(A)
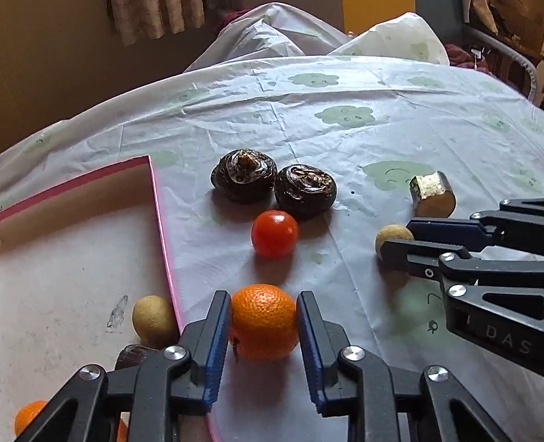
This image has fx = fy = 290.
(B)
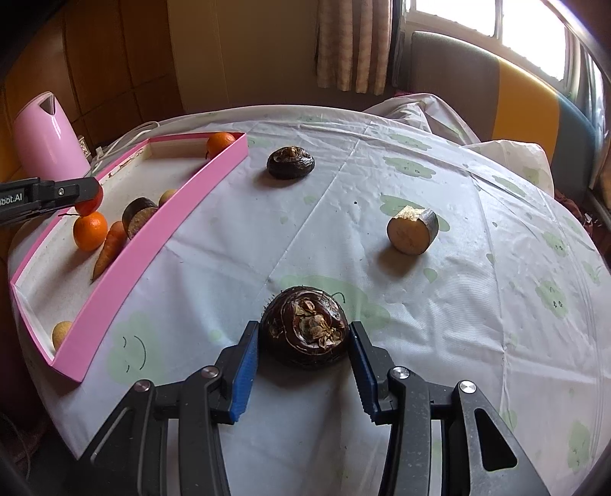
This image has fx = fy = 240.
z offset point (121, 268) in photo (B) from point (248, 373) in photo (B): 0.033 m.
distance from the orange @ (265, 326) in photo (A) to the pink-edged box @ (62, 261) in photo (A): 0.168 m.
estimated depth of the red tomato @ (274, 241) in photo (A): 0.166 m.
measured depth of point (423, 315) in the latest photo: 0.129 m.
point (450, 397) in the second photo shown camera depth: 0.064 m.
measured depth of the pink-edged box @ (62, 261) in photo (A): 0.171 m.
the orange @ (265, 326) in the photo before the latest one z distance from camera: 0.112 m.
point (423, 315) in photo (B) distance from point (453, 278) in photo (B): 0.045 m.
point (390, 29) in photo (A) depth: 0.502 m.
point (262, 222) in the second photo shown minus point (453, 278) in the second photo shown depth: 0.037 m.
